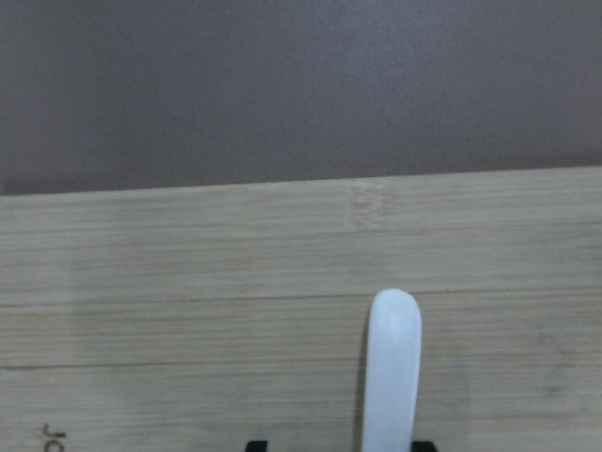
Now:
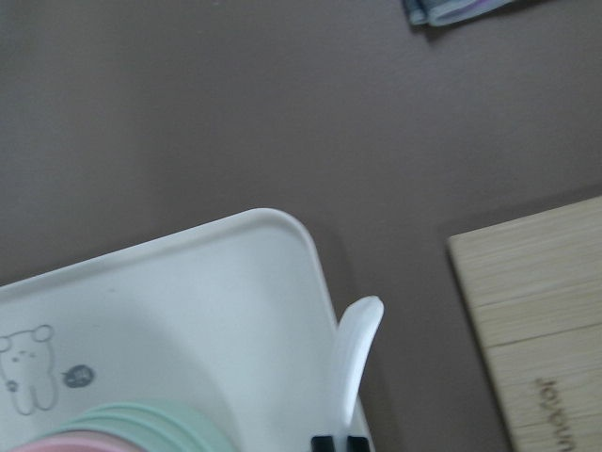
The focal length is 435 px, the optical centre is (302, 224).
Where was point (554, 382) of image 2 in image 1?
[64, 435]
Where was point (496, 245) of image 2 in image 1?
[42, 223]
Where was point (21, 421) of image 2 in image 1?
out of view
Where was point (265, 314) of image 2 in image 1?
out of view
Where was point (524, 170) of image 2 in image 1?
[139, 131]
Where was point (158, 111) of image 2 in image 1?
out of view
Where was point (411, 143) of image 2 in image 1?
[4, 52]
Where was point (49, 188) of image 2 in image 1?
out of view
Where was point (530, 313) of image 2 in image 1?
[61, 330]
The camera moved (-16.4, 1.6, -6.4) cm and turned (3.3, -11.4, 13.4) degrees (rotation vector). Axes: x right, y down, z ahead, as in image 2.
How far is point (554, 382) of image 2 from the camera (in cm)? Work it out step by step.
Match in image 1: (64, 435)
Lens distortion: small
Without the rotation = (64, 435) rotated by (-3.3, 11.4, -13.4) degrees = (214, 488)
Shift in x = 214 − 554 = -340 px
Pixels from centre = 214 − 302 = -88 px
Depth = (focal length × move right − pixels from centre × move ahead) ÷ shift = (435 × (-16.4) − (-88) × (-6.4)) ÷ (-340) = (-7134 − 563.2) ÷ (-340) = -7697.2 ÷ (-340) = 22.6 cm
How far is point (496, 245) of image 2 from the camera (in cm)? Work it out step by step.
Match in image 1: (42, 223)
Lens distortion: small
Without the rotation = (42, 223) rotated by (-3.3, 11.4, -13.4) degrees = (155, 293)
Shift in x = 155 − 496 = -341 px
Pixels from centre = 155 − 302 = -147 px
Depth = (focal length × move right − pixels from centre × move ahead) ÷ shift = (435 × (-16.4) − (-147) × (-6.4)) ÷ (-341) = (-7134 − 940.8) ÷ (-341) = -8074.8 ÷ (-341) = 23.7 cm
